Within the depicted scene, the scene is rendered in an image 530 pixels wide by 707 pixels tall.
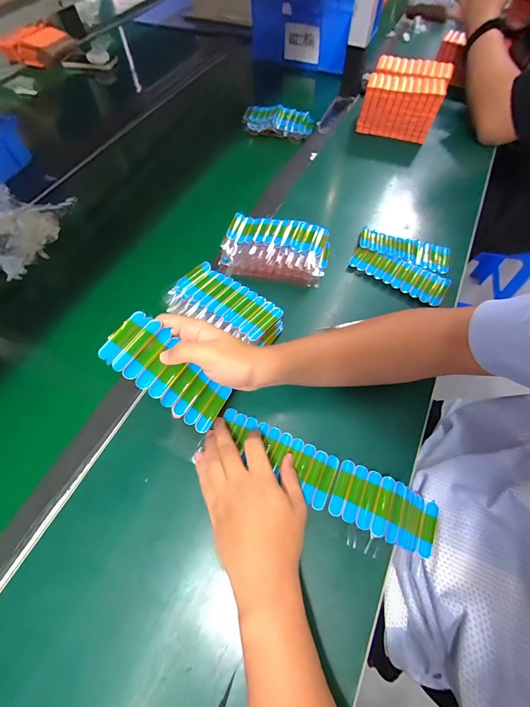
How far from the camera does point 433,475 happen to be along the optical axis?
37.5cm

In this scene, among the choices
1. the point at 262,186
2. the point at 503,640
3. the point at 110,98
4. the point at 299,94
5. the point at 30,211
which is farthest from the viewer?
the point at 110,98

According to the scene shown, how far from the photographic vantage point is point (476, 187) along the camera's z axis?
62.3 centimetres

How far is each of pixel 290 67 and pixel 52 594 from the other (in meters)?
1.26

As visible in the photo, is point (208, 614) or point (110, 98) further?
point (110, 98)

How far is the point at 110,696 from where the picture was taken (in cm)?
26.2

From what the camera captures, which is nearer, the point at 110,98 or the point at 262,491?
the point at 262,491

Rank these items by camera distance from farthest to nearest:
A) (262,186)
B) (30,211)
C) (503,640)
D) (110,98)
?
(110,98), (262,186), (30,211), (503,640)

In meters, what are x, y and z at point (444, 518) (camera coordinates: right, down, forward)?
(0.216, 0.198, 0.345)

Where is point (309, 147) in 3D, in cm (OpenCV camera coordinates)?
(10.0, -46.4, 64.6)

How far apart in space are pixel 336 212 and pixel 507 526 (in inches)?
27.45

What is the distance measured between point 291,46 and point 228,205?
527 millimetres

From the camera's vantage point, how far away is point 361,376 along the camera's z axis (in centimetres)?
34.1

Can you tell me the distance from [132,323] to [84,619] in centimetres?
29.6

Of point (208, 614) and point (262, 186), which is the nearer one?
point (208, 614)

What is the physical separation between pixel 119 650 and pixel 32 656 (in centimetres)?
7.9

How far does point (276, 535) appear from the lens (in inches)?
10.62

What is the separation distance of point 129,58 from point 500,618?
5.337 feet

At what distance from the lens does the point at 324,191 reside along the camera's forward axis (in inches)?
27.61

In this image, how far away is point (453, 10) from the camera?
0.73 meters

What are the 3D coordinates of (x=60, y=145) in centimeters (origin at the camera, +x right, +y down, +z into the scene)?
(-82.3, -83.7, 115.5)

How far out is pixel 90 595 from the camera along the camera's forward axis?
289 mm

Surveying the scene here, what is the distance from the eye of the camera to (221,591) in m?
0.30
